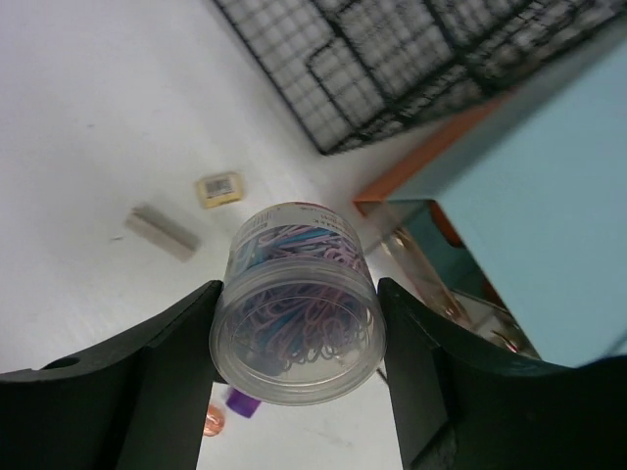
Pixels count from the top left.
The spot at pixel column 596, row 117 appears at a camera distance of 215 mm.
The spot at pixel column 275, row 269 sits 124 mm from the camera.
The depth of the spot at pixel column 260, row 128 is 319 mm.
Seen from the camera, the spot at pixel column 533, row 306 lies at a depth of 217 mm.
